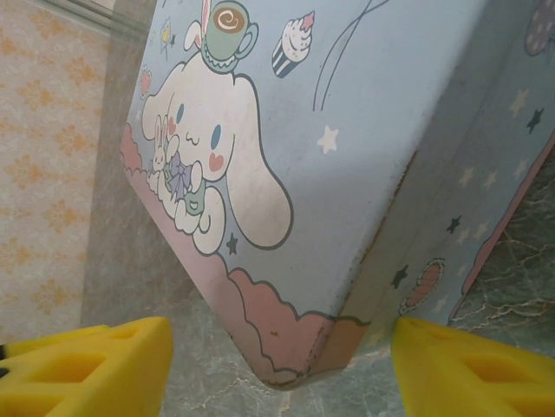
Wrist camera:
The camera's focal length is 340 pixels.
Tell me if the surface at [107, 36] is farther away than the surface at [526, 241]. yep
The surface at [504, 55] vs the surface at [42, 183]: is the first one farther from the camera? nope
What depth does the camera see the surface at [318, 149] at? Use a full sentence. From the viewpoint of this photo, the surface at [318, 149] is 0.072 m away.
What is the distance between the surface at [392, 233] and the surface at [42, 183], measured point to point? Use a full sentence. The distance separating the surface at [392, 233] and the surface at [42, 183] is roughly 0.691 m.
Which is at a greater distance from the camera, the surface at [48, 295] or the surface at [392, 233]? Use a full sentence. In this photo, of the surface at [48, 295] and the surface at [392, 233], the more distant one is the surface at [48, 295].
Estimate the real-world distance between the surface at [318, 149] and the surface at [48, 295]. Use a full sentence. The surface at [48, 295] lies at a distance from the surface at [318, 149] of about 0.674 m.
